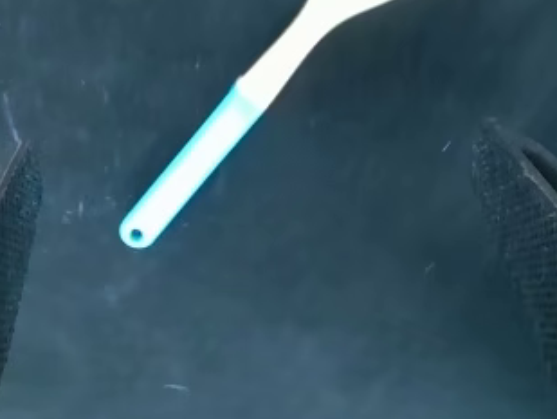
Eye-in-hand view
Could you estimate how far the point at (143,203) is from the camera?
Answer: Roughly 223mm from the viewpoint.
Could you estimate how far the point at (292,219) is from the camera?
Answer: Roughly 246mm from the viewpoint.
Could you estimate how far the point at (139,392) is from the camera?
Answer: Roughly 286mm from the viewpoint.
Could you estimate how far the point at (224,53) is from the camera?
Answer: Roughly 214mm from the viewpoint.
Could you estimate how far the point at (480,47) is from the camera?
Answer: Roughly 217mm from the viewpoint.
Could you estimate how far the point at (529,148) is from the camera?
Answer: Roughly 111mm from the viewpoint.
